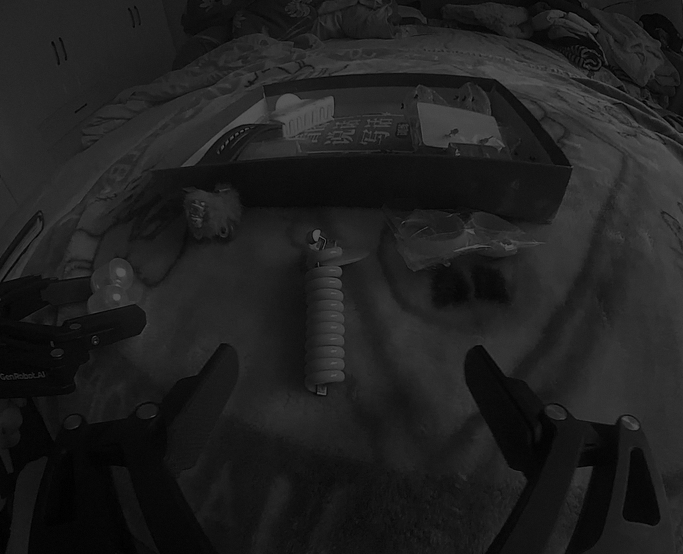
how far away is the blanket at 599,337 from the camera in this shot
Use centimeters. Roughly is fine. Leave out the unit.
11

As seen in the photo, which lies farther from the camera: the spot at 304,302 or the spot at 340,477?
spot at 304,302

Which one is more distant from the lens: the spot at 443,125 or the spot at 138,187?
spot at 138,187

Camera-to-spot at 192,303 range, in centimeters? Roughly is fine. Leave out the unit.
17

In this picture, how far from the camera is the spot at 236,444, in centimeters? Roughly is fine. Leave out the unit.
12

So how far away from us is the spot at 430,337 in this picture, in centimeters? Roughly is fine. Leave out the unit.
14

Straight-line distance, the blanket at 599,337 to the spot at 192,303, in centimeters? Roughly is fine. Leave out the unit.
23

